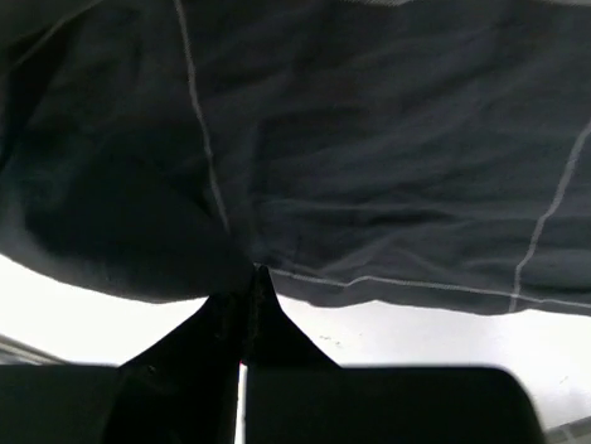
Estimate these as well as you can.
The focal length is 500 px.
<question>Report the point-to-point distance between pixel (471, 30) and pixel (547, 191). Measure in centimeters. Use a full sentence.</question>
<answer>The segment joining pixel (471, 30) and pixel (547, 191) has a length of 4.7cm.</answer>
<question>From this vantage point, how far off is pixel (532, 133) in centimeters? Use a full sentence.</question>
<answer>Pixel (532, 133) appears at a camera distance of 11.4cm.</answer>
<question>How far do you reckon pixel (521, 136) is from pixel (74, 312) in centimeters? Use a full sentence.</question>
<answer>In the real scene, pixel (521, 136) and pixel (74, 312) are separated by 16.5cm, point to point.</answer>
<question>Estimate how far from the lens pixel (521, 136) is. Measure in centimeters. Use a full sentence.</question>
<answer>Pixel (521, 136) sits 11.5cm from the camera.</answer>
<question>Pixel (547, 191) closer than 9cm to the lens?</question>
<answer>Nope.</answer>
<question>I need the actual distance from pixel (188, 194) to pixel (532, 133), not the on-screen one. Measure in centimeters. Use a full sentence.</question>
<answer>The actual distance between pixel (188, 194) and pixel (532, 133) is close to 8.7cm.</answer>
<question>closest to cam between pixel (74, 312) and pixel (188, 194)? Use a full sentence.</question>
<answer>Looking at pixel (74, 312) and pixel (188, 194), what sits nearer the lens is pixel (188, 194).</answer>
